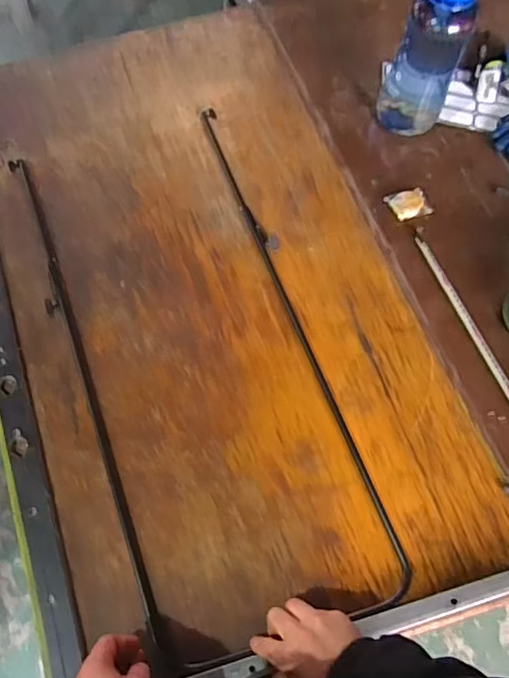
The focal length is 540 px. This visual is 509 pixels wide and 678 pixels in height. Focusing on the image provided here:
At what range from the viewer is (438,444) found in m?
0.779

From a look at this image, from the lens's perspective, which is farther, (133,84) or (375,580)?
(133,84)

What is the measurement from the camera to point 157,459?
2.431ft

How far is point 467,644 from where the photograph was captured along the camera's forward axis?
1.322 meters

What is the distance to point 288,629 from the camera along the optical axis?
564 millimetres

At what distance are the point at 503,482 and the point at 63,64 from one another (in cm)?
109.7

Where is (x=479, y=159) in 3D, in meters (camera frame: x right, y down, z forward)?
(0.382, -0.295, 1.072)

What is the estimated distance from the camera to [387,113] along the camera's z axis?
43.42 inches

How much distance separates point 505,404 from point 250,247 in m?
0.455

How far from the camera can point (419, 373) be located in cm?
83.5

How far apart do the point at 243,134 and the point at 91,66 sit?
34.5 centimetres

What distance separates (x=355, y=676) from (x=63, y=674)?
34.6 cm

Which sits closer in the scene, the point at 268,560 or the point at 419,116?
the point at 268,560

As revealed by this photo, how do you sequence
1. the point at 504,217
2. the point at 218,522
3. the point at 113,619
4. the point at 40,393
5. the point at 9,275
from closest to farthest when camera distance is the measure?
the point at 113,619, the point at 218,522, the point at 40,393, the point at 9,275, the point at 504,217

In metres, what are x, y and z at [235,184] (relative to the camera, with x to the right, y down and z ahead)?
(-0.042, -0.253, 1.007)

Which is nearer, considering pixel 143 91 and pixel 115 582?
pixel 115 582

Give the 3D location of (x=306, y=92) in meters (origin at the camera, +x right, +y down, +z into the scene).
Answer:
(0.086, -0.444, 1.142)

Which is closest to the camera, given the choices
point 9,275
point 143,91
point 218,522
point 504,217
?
point 218,522

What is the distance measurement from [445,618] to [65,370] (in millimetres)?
616

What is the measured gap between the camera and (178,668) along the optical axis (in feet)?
1.953

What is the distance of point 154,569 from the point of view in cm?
65.8

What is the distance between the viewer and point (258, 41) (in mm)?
1207

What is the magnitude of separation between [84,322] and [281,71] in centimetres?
65.3
